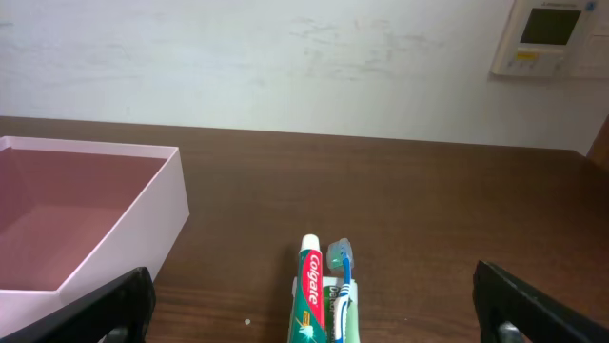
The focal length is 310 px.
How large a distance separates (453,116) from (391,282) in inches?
16.54

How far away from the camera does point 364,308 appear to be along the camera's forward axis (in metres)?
0.28

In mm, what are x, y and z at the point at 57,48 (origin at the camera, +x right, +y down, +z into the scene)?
(-443, -222, 554)

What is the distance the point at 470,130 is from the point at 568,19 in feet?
0.73

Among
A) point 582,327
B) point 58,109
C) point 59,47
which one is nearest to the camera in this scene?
point 582,327

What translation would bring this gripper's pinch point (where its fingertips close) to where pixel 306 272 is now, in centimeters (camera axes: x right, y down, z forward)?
(0.4, 4.8, 15.8)

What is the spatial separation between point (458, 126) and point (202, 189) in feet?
1.64

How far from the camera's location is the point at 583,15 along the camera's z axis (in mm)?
487

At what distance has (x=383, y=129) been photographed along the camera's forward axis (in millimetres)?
621

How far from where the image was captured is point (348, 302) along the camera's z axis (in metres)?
0.24

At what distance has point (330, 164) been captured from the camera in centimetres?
52.1

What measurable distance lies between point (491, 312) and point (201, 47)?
0.58 meters

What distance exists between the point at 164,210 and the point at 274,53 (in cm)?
35.9

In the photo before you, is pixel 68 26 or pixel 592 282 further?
pixel 68 26

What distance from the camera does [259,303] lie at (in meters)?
0.28

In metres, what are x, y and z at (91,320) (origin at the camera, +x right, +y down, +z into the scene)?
(-0.047, 0.034, 0.068)

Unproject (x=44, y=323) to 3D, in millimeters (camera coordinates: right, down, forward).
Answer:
(-53, 31, 63)

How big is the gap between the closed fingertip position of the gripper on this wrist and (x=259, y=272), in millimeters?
232

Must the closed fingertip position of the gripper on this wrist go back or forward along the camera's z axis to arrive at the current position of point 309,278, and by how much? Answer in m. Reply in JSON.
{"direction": "forward", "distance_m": 0.153}

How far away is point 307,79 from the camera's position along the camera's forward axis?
572 mm

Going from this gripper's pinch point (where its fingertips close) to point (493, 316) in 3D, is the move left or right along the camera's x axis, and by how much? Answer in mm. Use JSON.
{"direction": "right", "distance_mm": 52}

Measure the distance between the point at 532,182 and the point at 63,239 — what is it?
667 millimetres

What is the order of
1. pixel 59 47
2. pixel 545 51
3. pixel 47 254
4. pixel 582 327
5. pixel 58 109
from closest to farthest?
1. pixel 582 327
2. pixel 47 254
3. pixel 545 51
4. pixel 59 47
5. pixel 58 109

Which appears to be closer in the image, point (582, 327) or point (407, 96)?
point (582, 327)

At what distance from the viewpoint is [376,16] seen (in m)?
0.51

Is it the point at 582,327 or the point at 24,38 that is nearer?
the point at 582,327

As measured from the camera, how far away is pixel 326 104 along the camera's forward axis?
1.959ft
